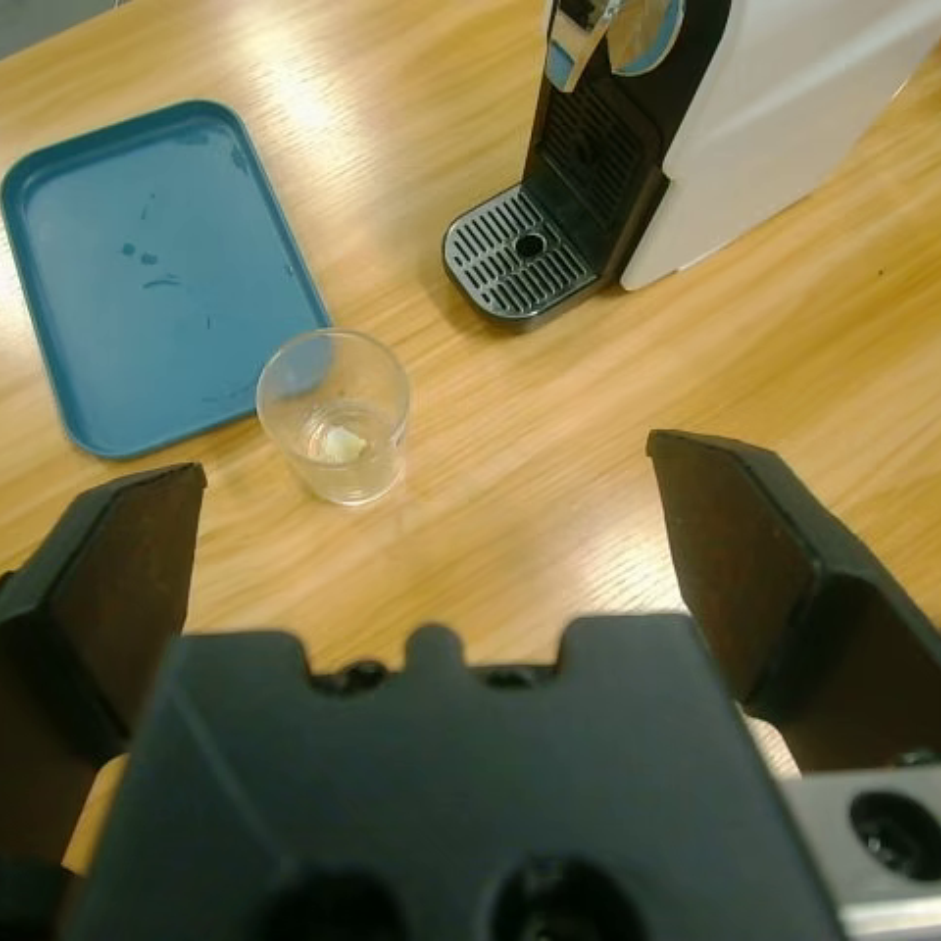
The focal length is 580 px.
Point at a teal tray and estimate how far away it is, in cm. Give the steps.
Location: (153, 257)
Edge pixels: (34, 322), (290, 229)
Size in pixels = sqrt((290 - 34)^2 + (322 - 229)^2) = 272 px
True size ≈ 17.3 cm
Depth = focal length * true size / size in pixels = 580 * 17.3 / 272 = 36.9 cm
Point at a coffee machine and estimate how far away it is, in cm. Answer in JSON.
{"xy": [740, 118], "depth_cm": 26.0}
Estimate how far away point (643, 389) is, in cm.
36.8
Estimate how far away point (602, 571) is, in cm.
34.0
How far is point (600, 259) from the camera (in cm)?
35.1
